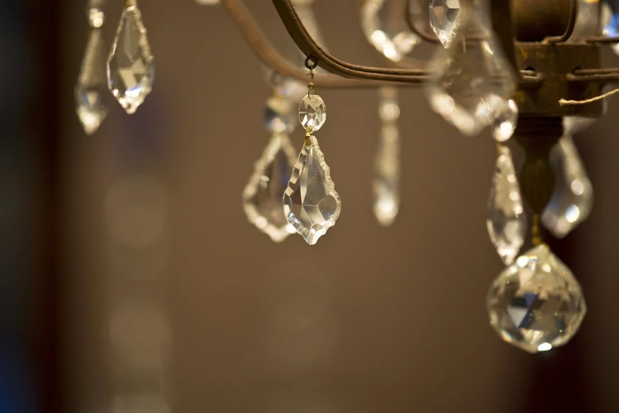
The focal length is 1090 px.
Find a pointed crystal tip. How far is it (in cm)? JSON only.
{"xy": [130, 62], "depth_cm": 47.2}
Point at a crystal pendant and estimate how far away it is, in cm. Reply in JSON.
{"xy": [506, 210], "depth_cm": 50.1}
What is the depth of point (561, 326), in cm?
46.6
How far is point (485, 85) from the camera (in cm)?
37.3
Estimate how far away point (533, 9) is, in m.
0.492
